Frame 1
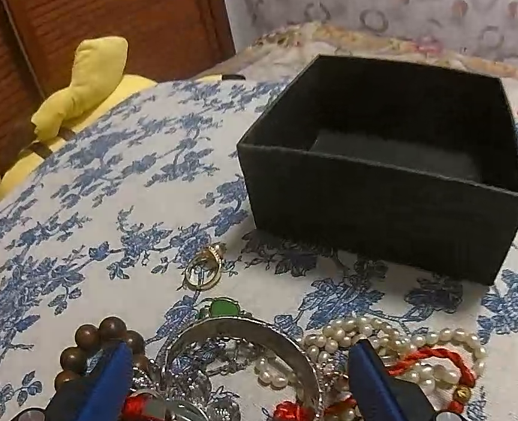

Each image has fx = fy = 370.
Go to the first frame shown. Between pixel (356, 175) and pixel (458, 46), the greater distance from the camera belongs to pixel (458, 46).
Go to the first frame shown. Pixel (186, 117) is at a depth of 13.2 in.
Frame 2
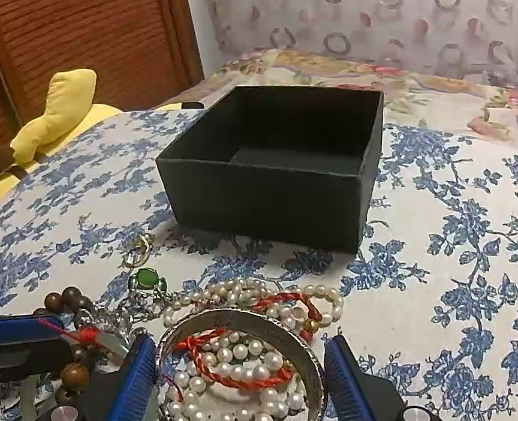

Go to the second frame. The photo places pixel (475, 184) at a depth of 10.1 in.
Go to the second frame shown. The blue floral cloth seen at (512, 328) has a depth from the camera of 6.2 in.
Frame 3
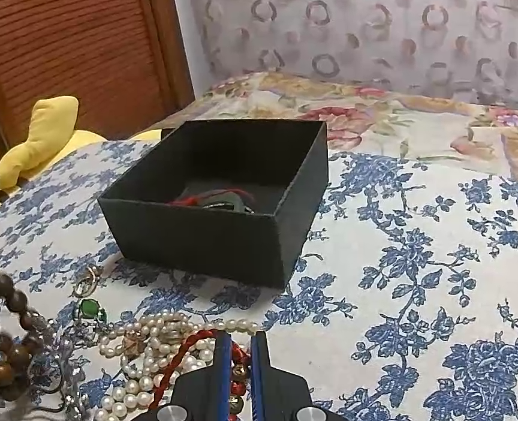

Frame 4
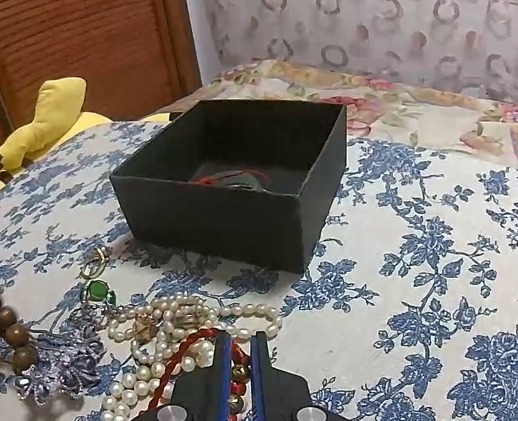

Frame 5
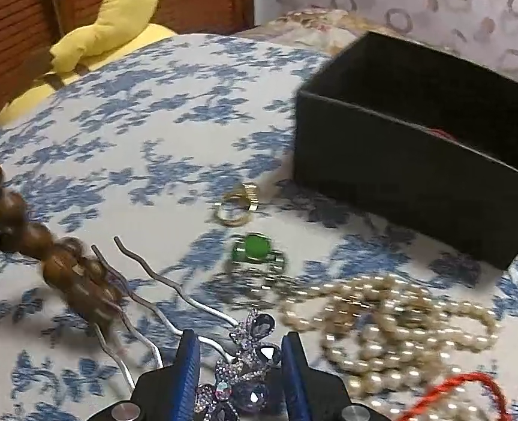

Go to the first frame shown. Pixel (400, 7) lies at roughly 65.7 in from the camera.
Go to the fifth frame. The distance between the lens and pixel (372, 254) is 6.6 in.
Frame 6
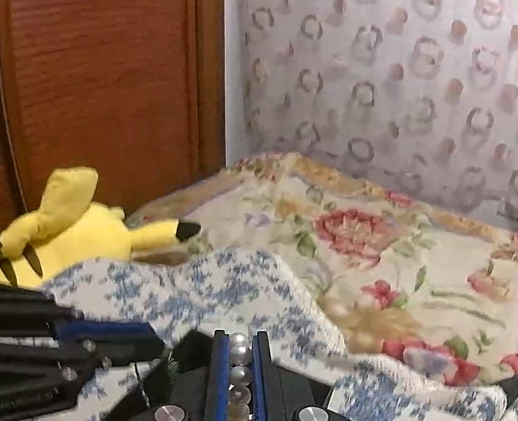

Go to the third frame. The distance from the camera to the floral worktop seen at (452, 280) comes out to 8.1 in.
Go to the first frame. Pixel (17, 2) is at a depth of 23.7 in.
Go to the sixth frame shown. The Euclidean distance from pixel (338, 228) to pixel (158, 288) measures 31.0 in.
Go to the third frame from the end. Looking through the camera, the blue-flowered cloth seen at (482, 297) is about 7.1 in away.
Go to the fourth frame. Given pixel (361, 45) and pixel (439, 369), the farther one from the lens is pixel (361, 45).
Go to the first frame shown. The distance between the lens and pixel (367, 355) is 4.0 in.
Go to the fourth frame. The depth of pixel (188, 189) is 8.1 in.
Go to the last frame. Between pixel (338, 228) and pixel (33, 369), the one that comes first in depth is pixel (33, 369).
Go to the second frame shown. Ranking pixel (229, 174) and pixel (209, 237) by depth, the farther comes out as pixel (209, 237).
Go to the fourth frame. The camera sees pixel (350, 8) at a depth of 69.9 in.
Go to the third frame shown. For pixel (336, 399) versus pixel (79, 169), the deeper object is pixel (79, 169).
